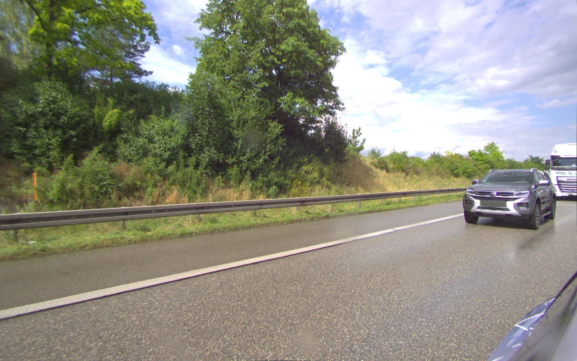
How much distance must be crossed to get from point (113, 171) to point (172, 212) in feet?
12.8

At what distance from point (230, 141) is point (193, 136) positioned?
182 cm

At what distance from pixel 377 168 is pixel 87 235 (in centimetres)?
2543

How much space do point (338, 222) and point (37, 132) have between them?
1013 cm

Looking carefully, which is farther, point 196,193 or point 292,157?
point 292,157

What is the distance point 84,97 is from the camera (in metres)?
12.0

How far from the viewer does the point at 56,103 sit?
992cm

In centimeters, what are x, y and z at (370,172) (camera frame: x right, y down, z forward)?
(713, -34, 2489)

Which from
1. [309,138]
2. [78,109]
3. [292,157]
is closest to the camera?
[78,109]

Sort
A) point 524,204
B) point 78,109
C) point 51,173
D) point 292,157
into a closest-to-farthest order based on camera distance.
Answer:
point 524,204 < point 51,173 < point 78,109 < point 292,157

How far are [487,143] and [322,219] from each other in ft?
231

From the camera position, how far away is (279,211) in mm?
11082

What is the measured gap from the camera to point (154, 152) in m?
12.0

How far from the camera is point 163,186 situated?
11.3 metres

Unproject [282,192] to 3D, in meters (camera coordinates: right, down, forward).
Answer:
(-0.13, 0.74, 14.83)

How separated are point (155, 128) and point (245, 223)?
243 inches

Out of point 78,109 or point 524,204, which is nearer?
point 524,204

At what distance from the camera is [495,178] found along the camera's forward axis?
1122 cm

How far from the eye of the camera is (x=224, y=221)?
28.9ft

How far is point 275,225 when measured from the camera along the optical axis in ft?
31.3

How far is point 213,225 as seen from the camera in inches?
331

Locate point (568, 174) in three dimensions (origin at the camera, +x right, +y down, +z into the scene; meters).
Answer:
(19.51, -0.19, 20.53)

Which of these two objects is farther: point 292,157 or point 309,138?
point 309,138
